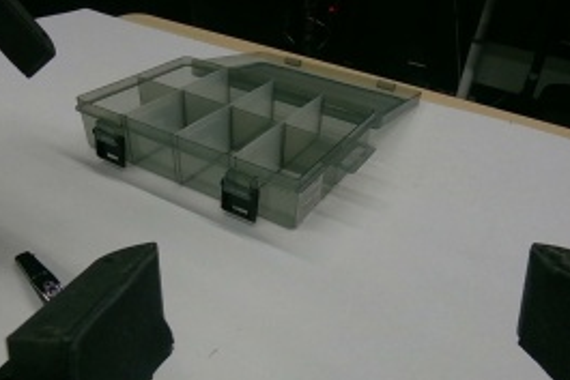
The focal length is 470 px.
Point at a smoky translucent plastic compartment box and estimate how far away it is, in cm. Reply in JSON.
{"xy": [248, 125], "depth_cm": 36.1}
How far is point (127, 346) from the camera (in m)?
0.080
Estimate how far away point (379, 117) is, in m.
0.385
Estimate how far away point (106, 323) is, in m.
0.072
